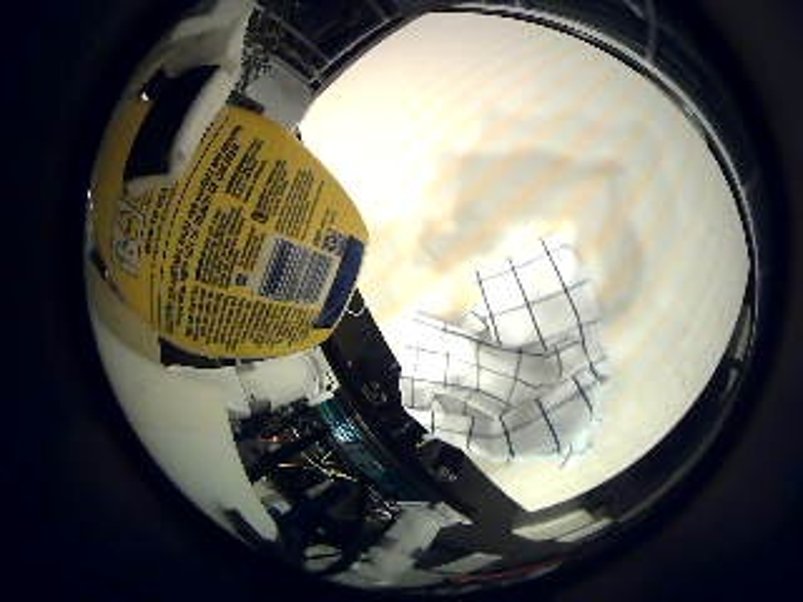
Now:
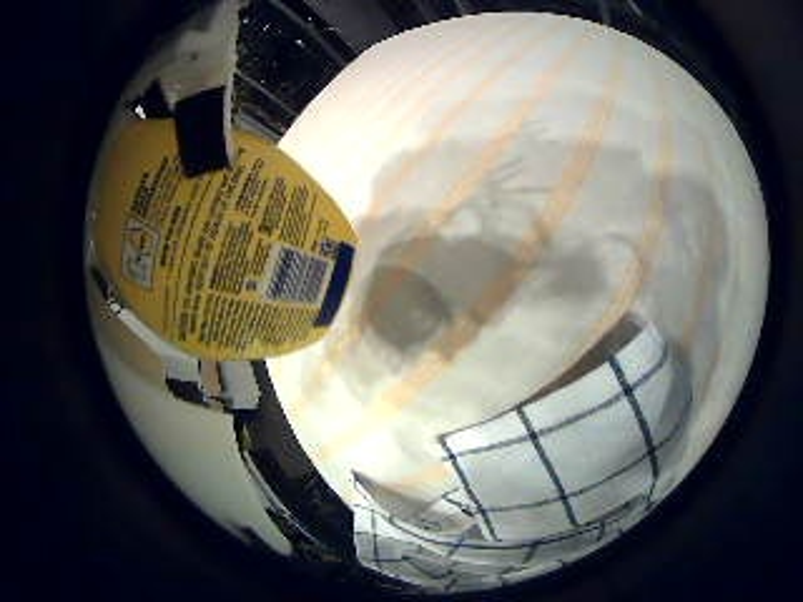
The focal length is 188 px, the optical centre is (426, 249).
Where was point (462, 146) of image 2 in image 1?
[501, 152]
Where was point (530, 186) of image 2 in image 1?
[526, 179]
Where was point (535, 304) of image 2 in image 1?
[518, 222]
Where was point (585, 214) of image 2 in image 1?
[545, 195]
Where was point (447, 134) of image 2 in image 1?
[495, 142]
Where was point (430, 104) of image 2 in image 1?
[487, 116]
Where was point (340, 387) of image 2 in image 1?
[423, 257]
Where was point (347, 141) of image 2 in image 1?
[426, 121]
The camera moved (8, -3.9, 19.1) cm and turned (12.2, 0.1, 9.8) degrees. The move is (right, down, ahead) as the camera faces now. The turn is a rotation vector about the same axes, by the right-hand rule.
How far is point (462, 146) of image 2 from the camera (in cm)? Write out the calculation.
Match in image 1: (501, 152)
Lens distortion: too large to triangulate
Estimated depth ~ 15.4 cm
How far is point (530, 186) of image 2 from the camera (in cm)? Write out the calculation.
Match in image 1: (526, 179)
Lens distortion: too large to triangulate
Estimated depth ~ 11.7 cm
